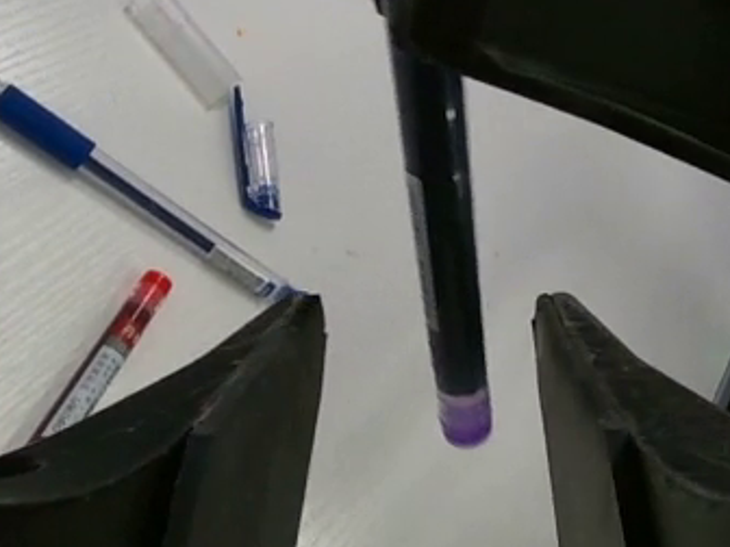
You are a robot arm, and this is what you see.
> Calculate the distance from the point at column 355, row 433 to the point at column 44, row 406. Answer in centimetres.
The segment joining the point at column 355, row 433 and the point at column 44, row 406 has a length of 10.4 cm.
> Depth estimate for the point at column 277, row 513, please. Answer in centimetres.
The point at column 277, row 513 has a depth from the camera of 11.4 cm.
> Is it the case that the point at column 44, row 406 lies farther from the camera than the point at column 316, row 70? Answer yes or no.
No
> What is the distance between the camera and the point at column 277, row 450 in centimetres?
In this image, the depth of the point at column 277, row 450 is roughly 11.3 cm.
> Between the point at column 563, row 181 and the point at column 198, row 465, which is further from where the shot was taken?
For the point at column 198, row 465 versus the point at column 563, row 181, the deeper object is the point at column 563, row 181.
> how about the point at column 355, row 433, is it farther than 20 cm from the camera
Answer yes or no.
Yes
